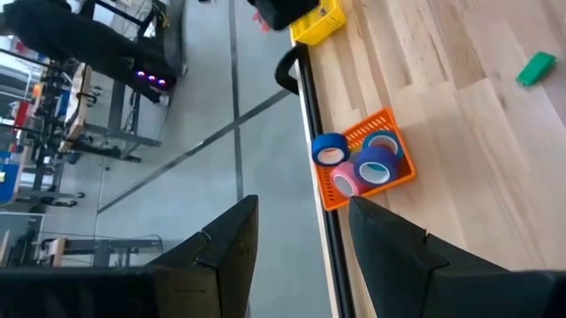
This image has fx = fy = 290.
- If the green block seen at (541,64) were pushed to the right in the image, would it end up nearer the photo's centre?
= no
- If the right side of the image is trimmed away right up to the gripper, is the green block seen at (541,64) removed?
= yes
